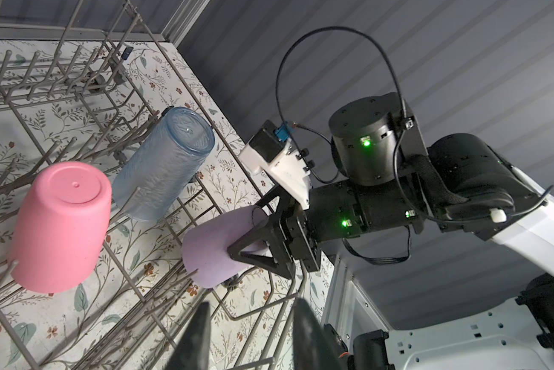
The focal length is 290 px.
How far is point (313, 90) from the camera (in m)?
0.69
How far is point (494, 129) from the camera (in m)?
0.57
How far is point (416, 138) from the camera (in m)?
0.25
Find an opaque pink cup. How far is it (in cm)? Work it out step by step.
Pixel: (59, 232)
Opposite edges: (43, 292), (78, 162)
Size in pixels = √((78 - 43)² + (292 - 162)²) = 135 px
Physical size ≈ 11.9 cm
Depth = focal length · physical size / size in pixels = 290 · 11.9 / 135 = 25.6 cm
